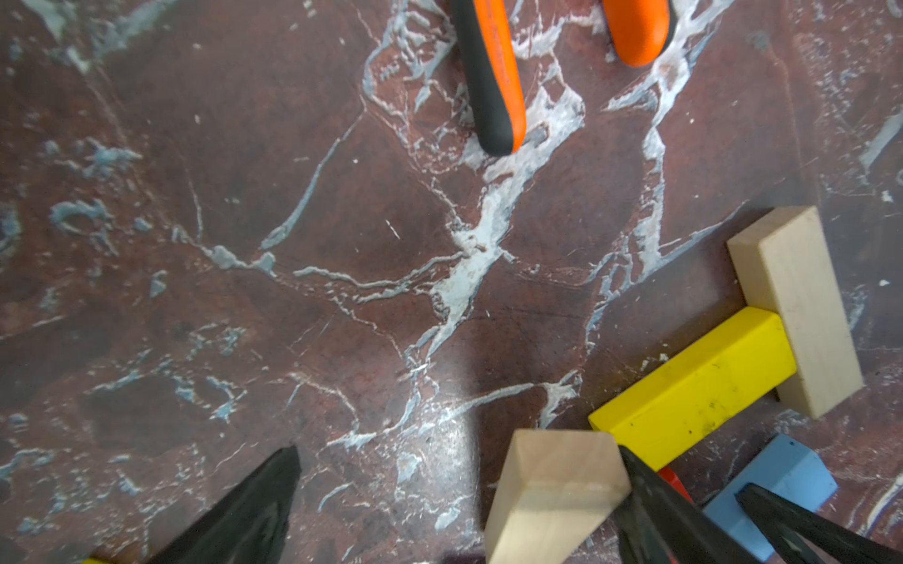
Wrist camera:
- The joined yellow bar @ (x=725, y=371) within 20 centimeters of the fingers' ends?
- yes
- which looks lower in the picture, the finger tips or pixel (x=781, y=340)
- the finger tips
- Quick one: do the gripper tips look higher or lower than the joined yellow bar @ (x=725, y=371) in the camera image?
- lower
